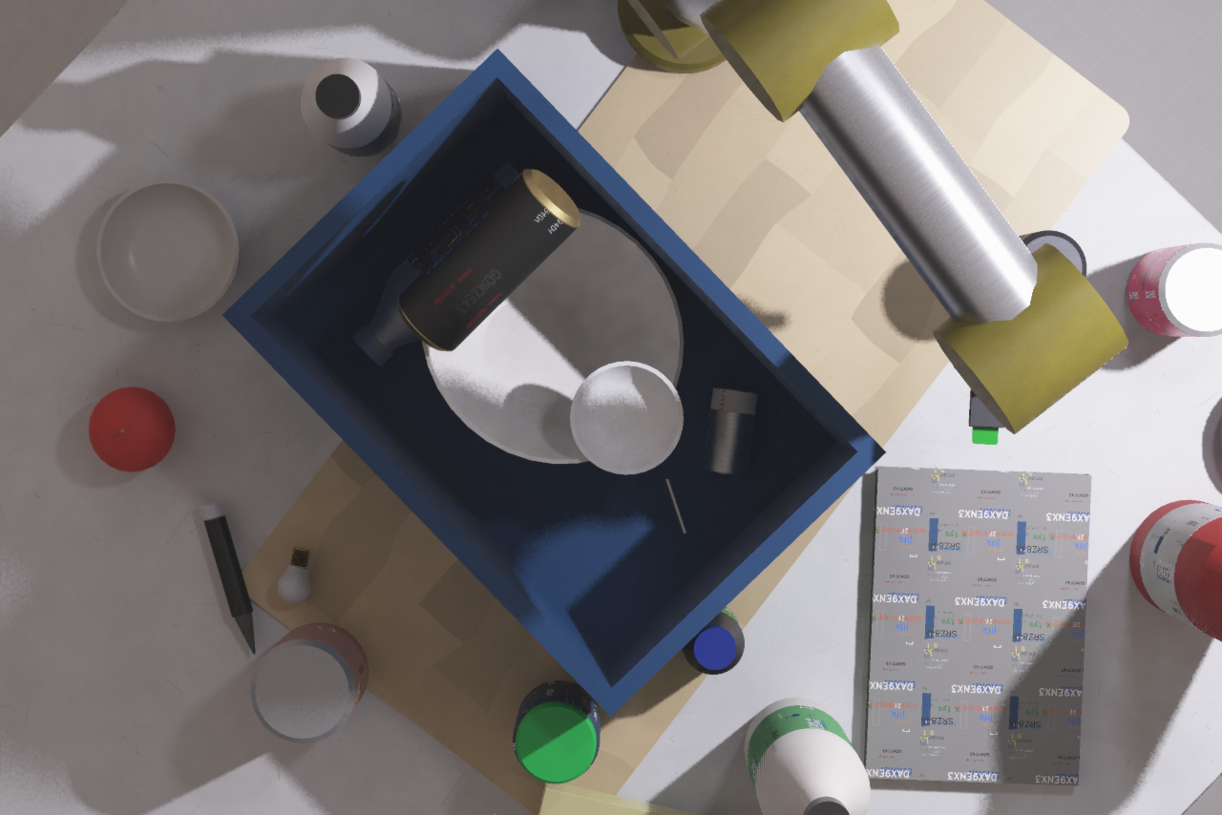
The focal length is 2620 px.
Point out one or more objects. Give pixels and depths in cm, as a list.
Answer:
- book [977,625]: 193.7 cm

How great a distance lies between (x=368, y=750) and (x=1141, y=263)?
0.677m

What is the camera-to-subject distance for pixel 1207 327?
71.85 inches

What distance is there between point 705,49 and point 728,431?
0.916ft

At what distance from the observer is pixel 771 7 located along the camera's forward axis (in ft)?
4.738

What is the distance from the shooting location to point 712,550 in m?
1.947

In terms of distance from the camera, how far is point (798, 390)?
1.784 metres

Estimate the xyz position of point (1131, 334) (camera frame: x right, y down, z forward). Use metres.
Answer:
(0.387, -0.054, 1.947)

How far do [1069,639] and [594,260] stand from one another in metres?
0.450

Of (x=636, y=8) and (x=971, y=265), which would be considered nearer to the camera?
(x=971, y=265)

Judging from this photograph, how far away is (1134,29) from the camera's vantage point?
281.5 centimetres

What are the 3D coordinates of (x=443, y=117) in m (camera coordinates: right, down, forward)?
(-0.113, -0.196, 1.770)

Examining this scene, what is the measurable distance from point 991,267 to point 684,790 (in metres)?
0.619

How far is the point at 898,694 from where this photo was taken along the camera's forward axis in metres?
1.939

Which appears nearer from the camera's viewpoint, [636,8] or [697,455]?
[636,8]

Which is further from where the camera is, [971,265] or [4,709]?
[4,709]

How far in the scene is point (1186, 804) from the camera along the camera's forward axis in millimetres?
1958

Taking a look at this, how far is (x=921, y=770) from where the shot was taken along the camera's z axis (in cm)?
194.0
